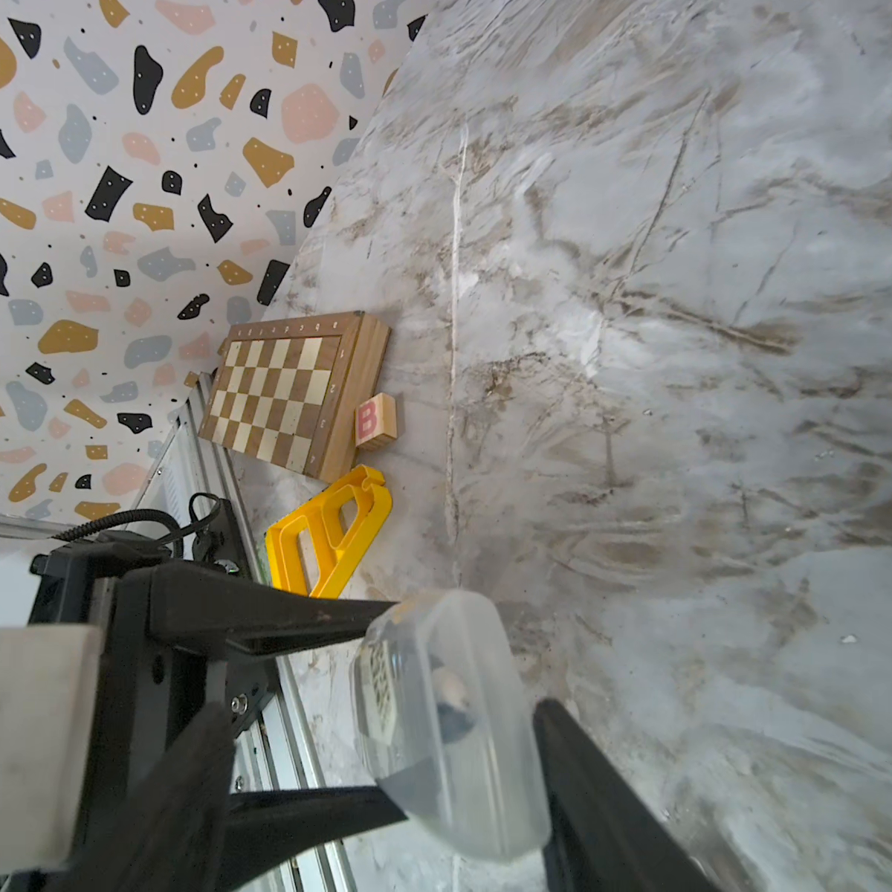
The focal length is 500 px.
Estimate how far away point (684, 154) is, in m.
0.25
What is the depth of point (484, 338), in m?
0.32
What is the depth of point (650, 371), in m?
0.23
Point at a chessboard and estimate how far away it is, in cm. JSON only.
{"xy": [295, 379], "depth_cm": 41.5}
